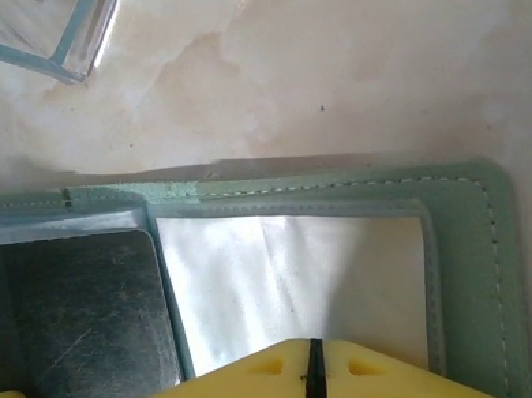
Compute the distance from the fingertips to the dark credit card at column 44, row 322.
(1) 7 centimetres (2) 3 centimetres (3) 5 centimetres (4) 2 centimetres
(1)
